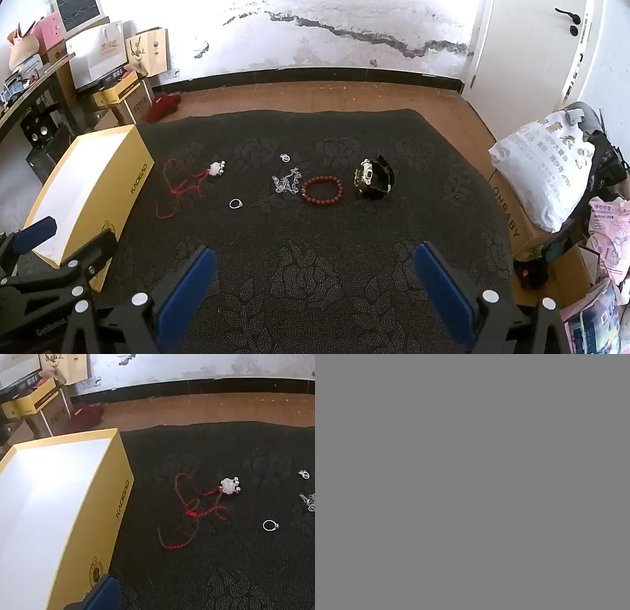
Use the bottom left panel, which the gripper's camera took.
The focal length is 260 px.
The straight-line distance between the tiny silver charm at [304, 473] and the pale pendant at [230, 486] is 5.3 in.
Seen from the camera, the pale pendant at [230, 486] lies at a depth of 15.7 in.
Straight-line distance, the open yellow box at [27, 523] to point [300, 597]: 18.1 in.
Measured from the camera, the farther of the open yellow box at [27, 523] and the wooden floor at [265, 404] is the wooden floor.
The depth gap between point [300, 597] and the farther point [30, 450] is 7.9 in.
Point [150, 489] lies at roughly 17.4 in from the camera.
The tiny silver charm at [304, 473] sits 15.4 in from the camera.
